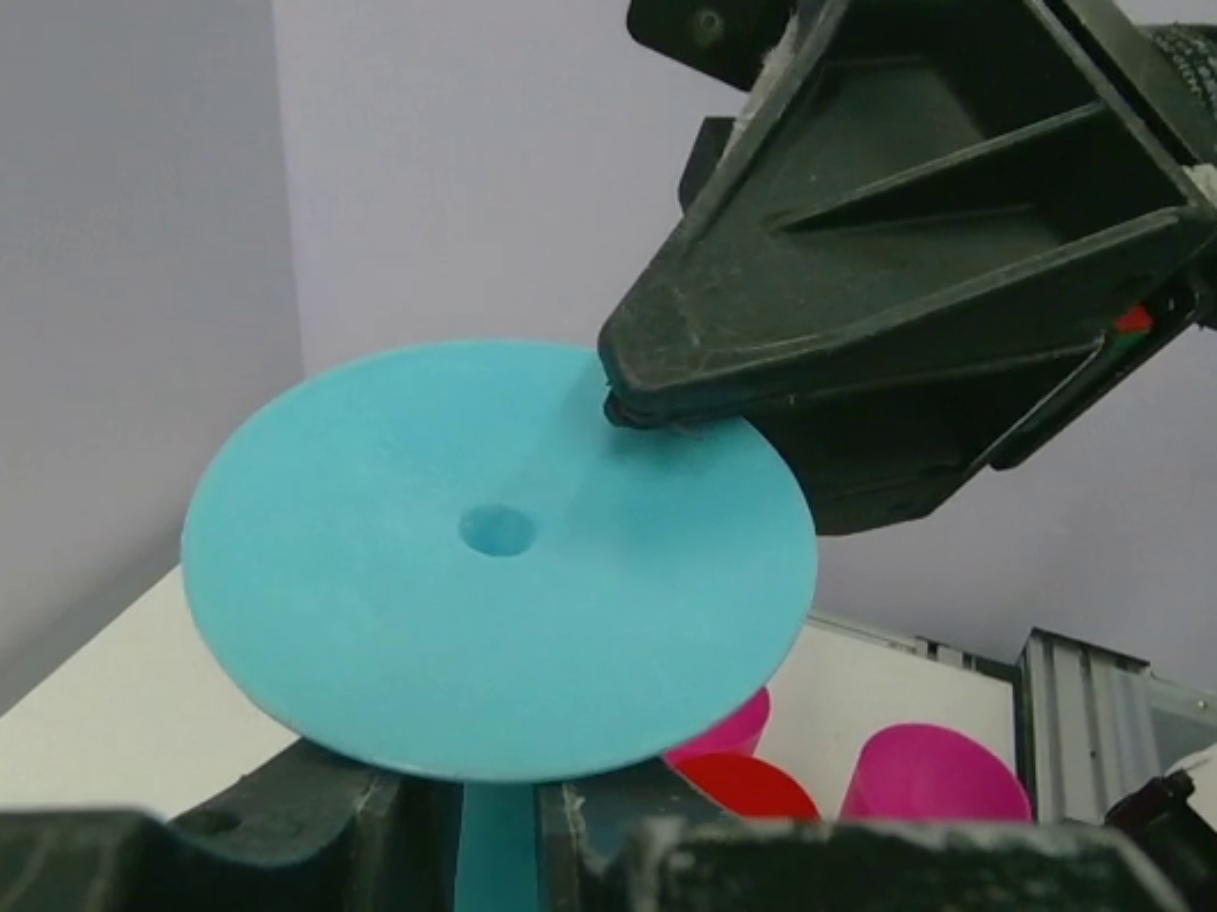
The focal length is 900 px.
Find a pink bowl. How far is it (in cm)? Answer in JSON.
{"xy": [921, 775], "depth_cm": 46.4}
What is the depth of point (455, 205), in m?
0.778
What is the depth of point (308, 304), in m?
0.894
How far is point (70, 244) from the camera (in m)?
0.621
